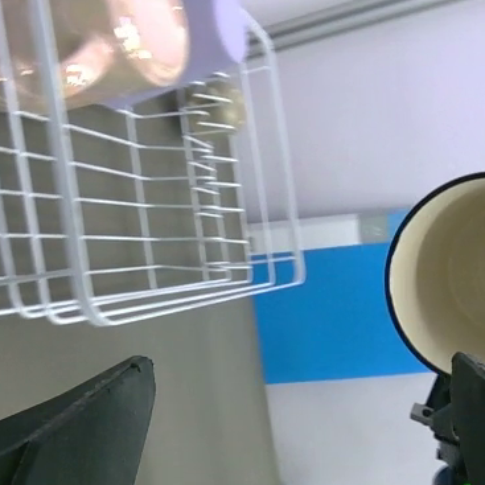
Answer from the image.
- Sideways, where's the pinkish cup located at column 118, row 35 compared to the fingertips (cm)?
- Left 11.1 centimetres
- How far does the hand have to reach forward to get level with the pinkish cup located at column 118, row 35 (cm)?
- Roughly 23.9 centimetres
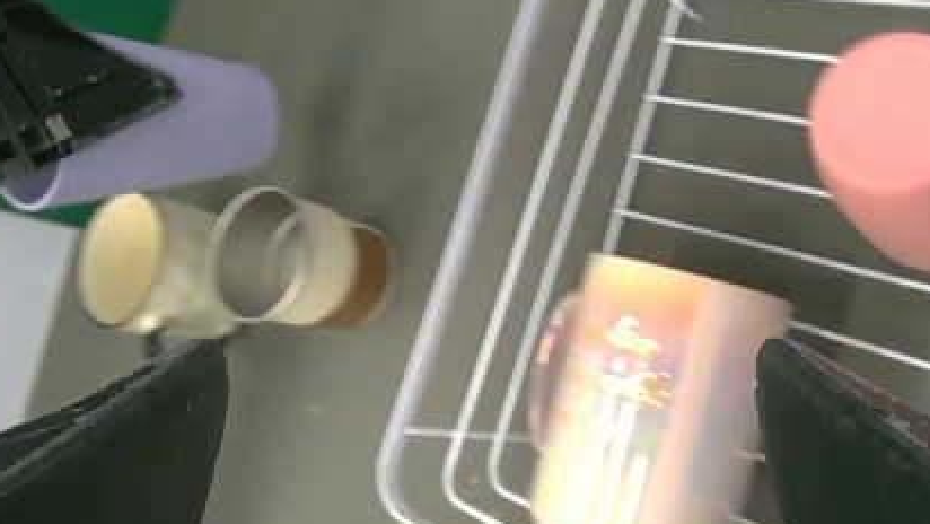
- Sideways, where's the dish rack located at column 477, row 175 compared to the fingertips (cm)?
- Left 1.1 centimetres
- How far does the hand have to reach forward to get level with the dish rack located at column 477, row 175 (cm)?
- Roughly 18.6 centimetres
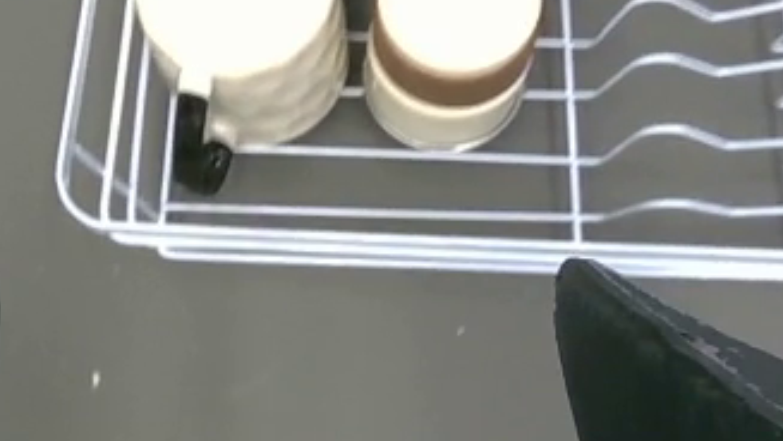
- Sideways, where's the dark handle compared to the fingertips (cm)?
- Left 3.9 centimetres
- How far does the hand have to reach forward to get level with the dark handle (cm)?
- Roughly 17.2 centimetres
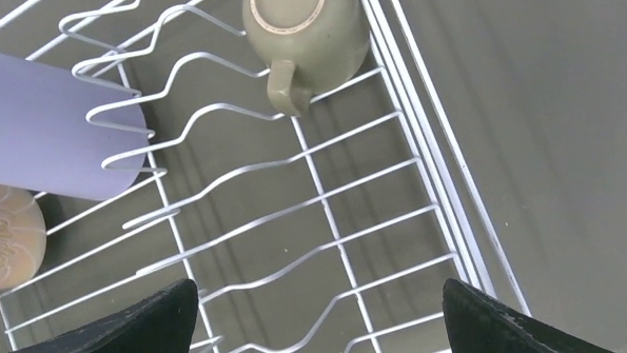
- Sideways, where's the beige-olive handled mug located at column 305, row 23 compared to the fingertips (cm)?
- Left 0.8 centimetres
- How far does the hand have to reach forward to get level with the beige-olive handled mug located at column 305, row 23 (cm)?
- Roughly 12.2 centimetres
